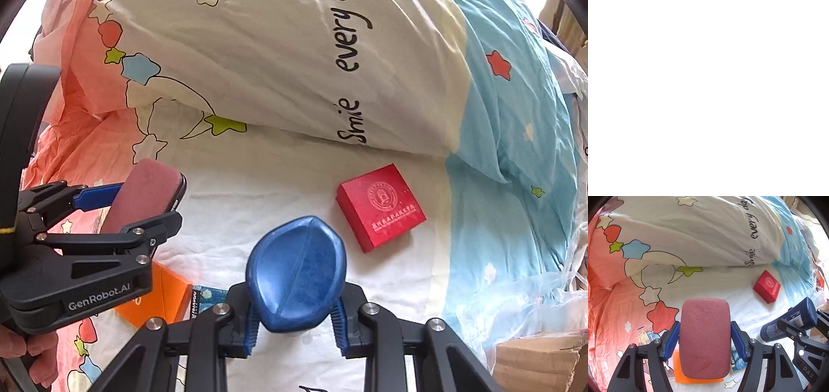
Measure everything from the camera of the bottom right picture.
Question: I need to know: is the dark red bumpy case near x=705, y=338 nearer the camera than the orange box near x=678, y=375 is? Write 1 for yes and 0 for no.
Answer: 1

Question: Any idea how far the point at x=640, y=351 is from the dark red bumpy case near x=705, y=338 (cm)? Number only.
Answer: 7.1

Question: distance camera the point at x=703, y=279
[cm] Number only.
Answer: 22.8

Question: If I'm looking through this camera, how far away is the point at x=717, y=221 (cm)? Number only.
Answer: 12.5

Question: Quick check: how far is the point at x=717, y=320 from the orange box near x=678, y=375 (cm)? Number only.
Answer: 14.4

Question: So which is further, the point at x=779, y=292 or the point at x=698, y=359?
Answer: point at x=779, y=292

